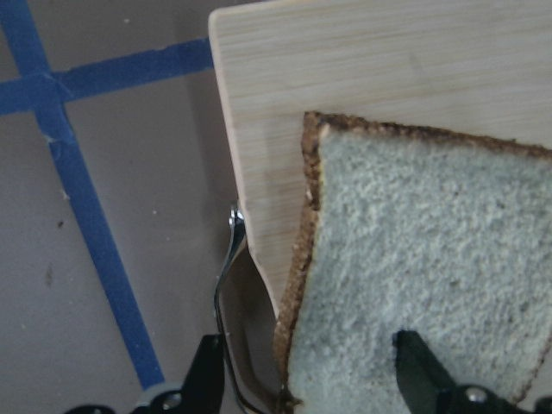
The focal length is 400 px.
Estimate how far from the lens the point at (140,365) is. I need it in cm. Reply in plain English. Along the camera's viewing axis, the point at (140,365) is 17 centimeters out.
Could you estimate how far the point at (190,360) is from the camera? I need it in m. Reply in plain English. The distance between the lens and the point at (190,360) is 0.17 meters.
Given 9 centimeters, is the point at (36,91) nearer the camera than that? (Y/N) N
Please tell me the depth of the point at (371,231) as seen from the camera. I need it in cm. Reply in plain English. Measured from the camera, the point at (371,231) is 13 centimeters away.
